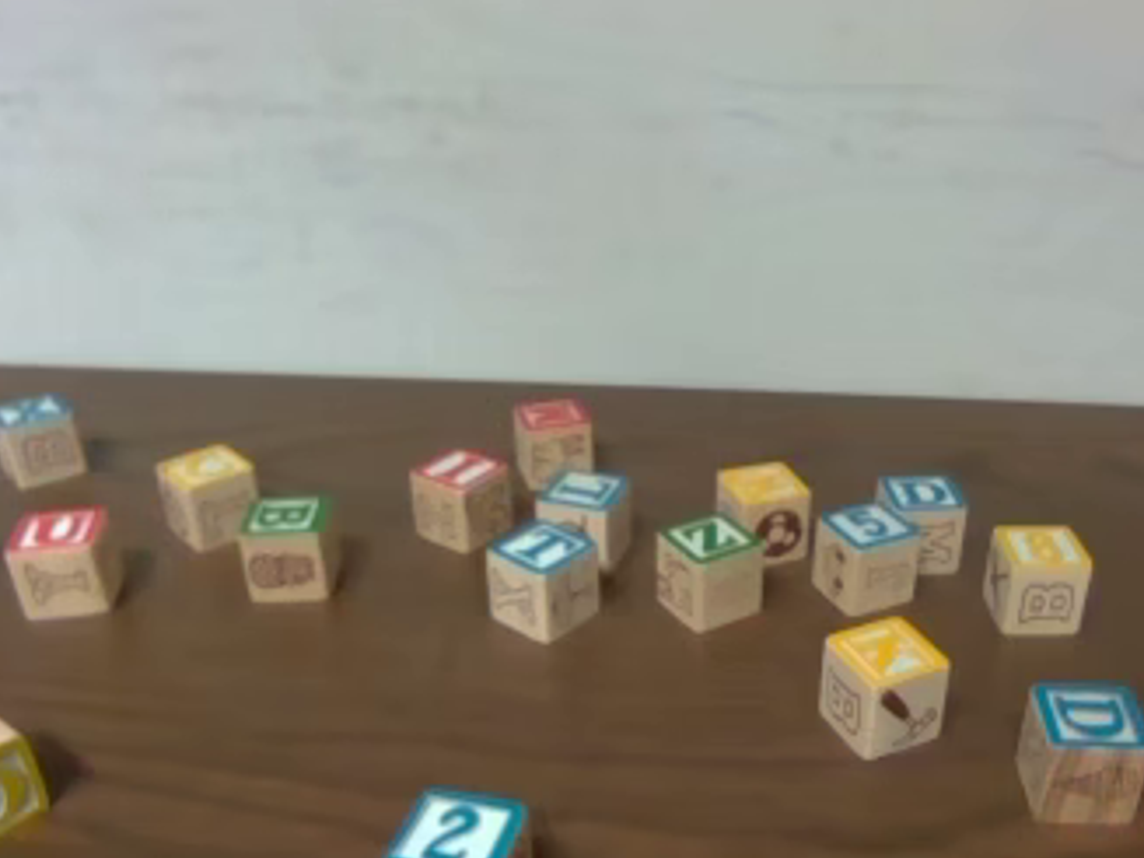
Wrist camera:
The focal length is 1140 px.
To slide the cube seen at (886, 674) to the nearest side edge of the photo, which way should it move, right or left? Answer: right
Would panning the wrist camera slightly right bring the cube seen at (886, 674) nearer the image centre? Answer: yes
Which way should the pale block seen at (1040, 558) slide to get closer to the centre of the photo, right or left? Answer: left
